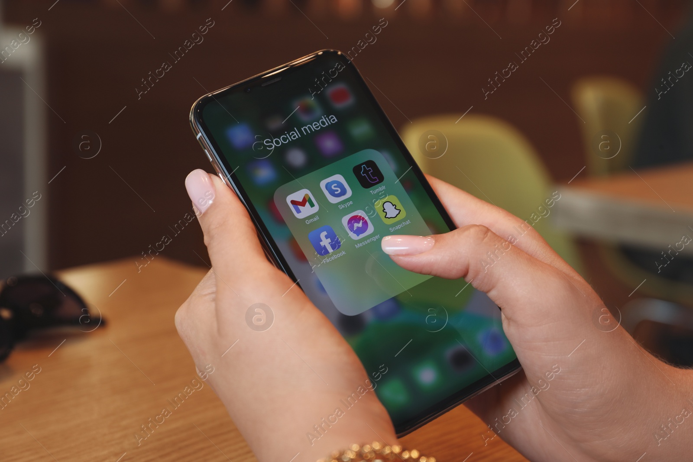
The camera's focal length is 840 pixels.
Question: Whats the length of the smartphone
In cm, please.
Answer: 14.0

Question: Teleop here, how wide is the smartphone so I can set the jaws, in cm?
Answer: 6.1

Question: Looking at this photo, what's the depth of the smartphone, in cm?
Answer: 30.5

